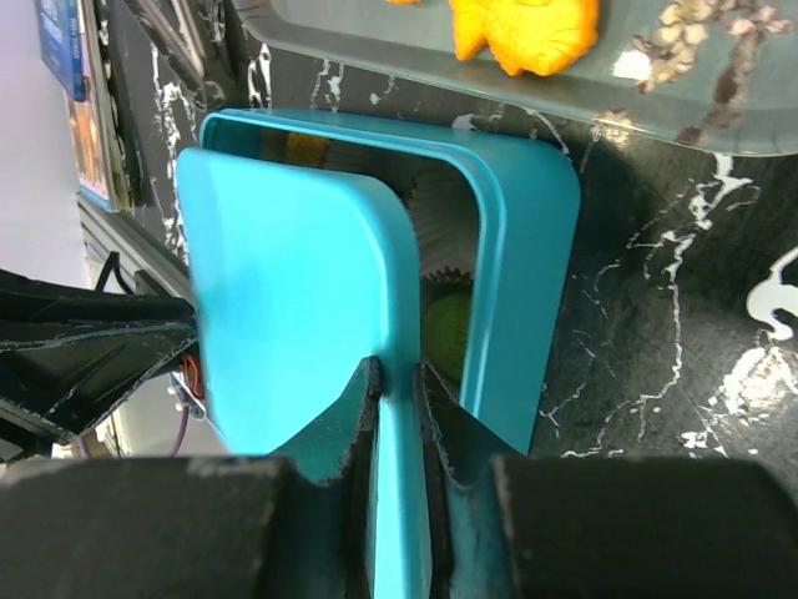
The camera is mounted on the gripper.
Estimate how much forward motion is left before the fingertips draw level with the grey translucent patterned tray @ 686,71. In cm, please. Round it. Return JSON.
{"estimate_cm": 6}
Is the gripper currently to the right of the orange fish-shaped cookie @ 539,36, so that it must move left? Return JSON.
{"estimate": false}
How far left/right must the TCP travel to sit in line with the grey translucent patterned tray, in cm? Round it. Return JSON. Count left as positive.
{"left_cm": -9}
would 20 cm of forward travel leave the gripper short of the orange fish-shaped cookie @ 539,36
Return JSON.
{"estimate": false}
